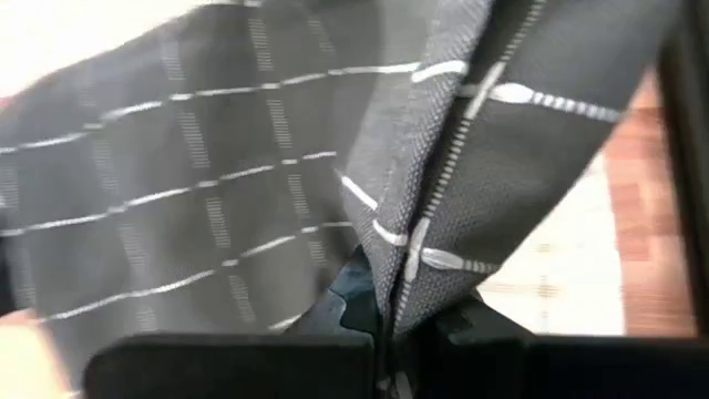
What's the range from the camera to the towel near (x=419, y=257)? -> 69 mm.
What's the z-distance of the spot at (x=528, y=113) from the camera? -> 66 mm.
Estimate the camera's range to the spot at (x=583, y=287). -> 201 mm.
how far the towel near (x=419, y=257) from the spot at (x=143, y=139) -> 194 mm.
So how far away from us is the spot at (x=88, y=296) in this picture? -> 213 mm.
How far is the spot at (x=174, y=191) from me, looking through this camera? -> 205 mm.
By what amount is the spot at (x=143, y=139) deeper than the spot at (x=513, y=211)? -> 134 mm.
Find the distance between the spot at (x=110, y=289) and the camera. -> 211 mm.
